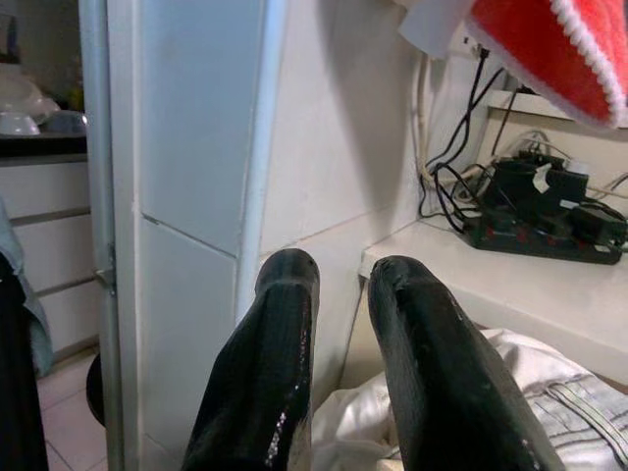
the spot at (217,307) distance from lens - 32.6 cm
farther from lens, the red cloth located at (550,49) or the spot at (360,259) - the spot at (360,259)
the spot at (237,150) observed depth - 27.5 cm
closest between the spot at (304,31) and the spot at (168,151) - the spot at (304,31)
